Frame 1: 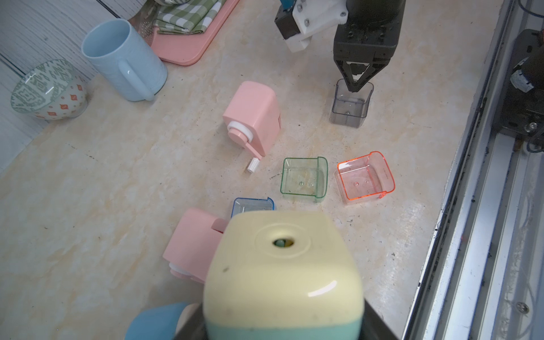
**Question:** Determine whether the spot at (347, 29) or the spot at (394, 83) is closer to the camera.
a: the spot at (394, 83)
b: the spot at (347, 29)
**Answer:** b

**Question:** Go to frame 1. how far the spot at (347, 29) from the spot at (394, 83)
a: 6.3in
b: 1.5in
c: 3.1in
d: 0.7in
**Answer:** a

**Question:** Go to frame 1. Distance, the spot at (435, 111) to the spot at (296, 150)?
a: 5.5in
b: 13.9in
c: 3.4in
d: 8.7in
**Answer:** d

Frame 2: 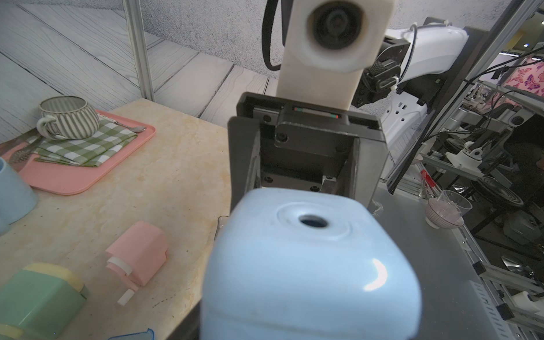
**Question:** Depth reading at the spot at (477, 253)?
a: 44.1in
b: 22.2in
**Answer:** b

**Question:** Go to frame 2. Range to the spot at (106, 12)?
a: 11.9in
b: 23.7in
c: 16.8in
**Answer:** b

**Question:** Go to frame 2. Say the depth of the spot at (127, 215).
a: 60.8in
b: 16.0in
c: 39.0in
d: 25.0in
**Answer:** b

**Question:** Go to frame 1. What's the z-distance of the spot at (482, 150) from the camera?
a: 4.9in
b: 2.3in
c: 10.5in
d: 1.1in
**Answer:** c

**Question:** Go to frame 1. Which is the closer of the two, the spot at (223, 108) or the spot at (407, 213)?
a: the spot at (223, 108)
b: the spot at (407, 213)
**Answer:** b

